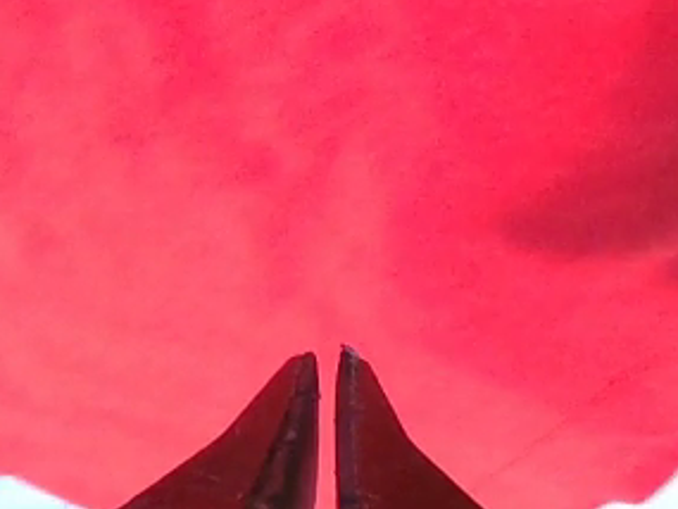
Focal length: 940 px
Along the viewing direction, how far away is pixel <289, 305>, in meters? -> 0.199
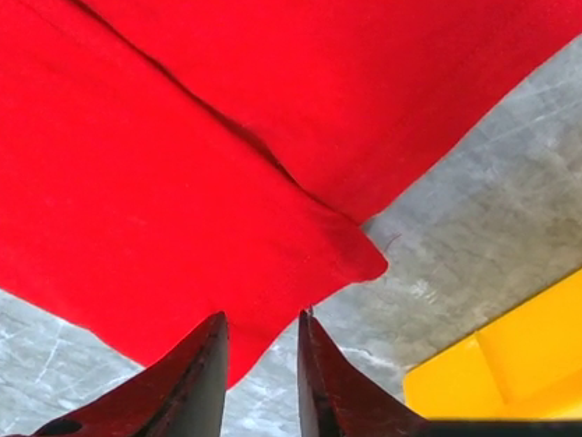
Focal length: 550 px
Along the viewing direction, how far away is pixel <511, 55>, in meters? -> 0.172
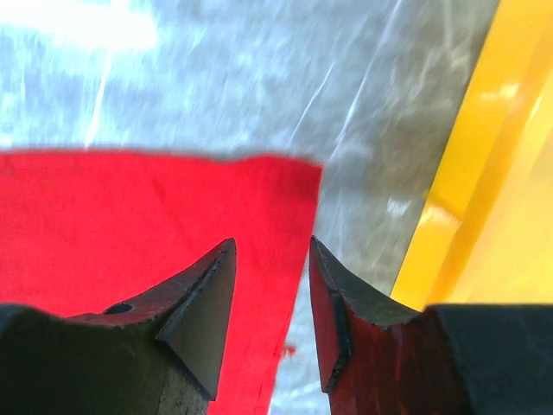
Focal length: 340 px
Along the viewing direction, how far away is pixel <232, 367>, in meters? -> 0.247
